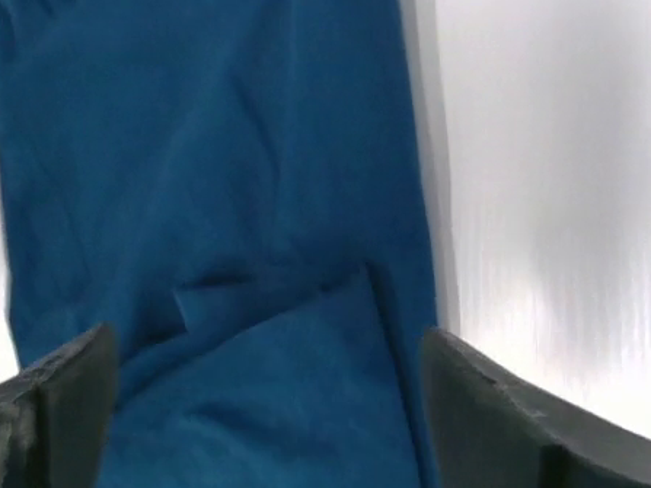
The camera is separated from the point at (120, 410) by 290 millimetres.
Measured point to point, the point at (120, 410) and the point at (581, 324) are 206 millimetres apart.
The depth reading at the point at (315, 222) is 234 millimetres.
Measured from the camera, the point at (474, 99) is 204 millimetres away.
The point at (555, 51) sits 191 millimetres from the camera.
